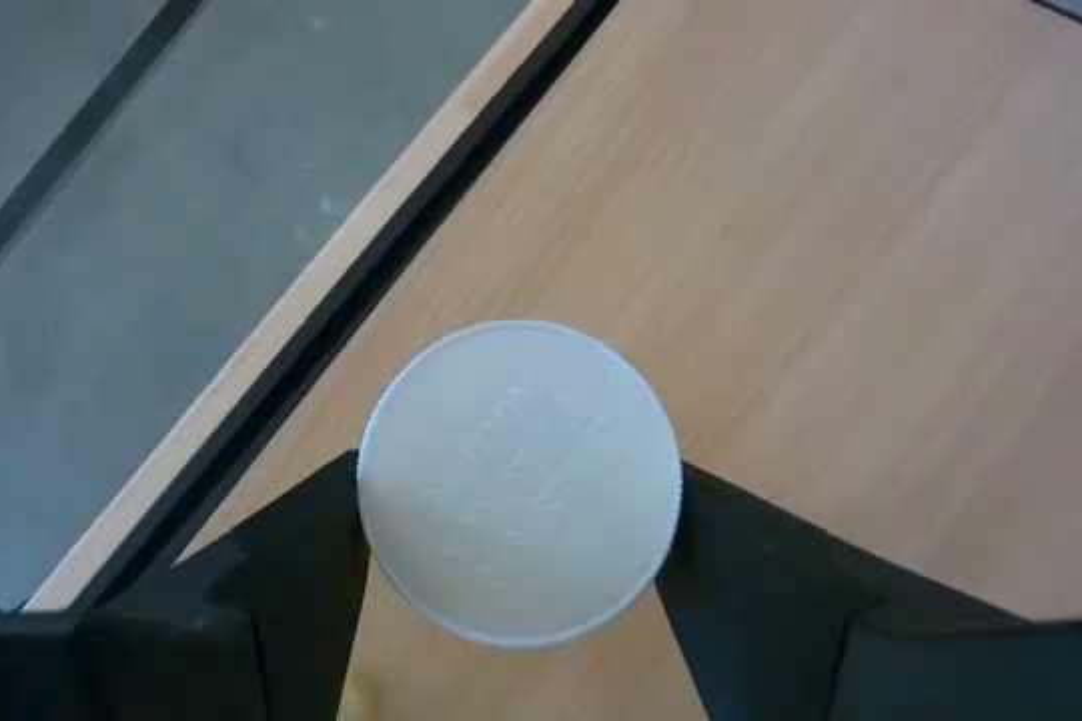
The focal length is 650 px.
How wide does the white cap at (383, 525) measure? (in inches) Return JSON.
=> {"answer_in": 1.6}
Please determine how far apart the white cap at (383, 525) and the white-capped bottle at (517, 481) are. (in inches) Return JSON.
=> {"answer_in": 0.7}
